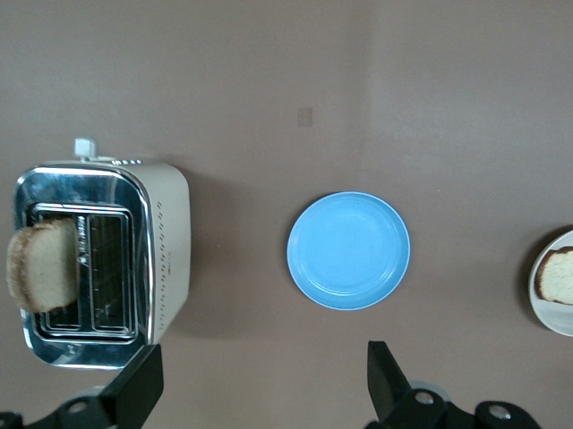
fingertip-to-blue plate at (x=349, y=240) lateral offset: right 108 mm
the bread slice at (x=42, y=249) horizontal side vs hand: left
fingertips to the toaster: 280 mm
remaining end effector advance to the blue plate: 406 mm
Cam-frame gripper up/down to face the bread slice at (x=42, y=249): up
the bread slice at (x=42, y=249) depth along approach from fingertips: 198 mm
